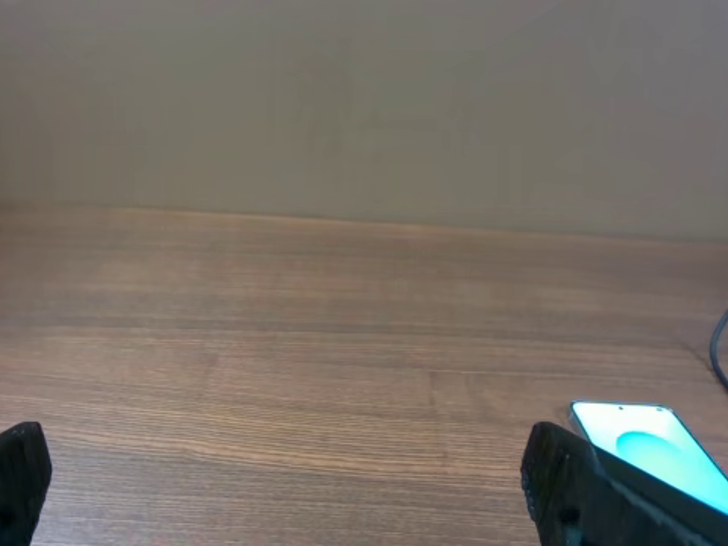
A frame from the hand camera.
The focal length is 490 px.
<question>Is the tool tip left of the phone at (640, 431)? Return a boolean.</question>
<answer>true</answer>
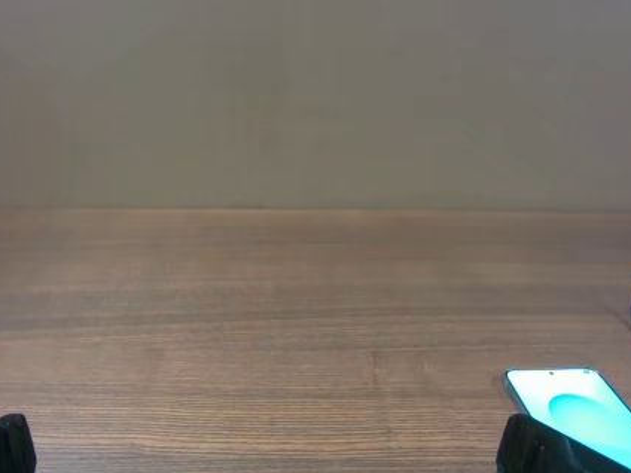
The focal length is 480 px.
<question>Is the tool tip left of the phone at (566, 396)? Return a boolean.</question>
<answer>true</answer>
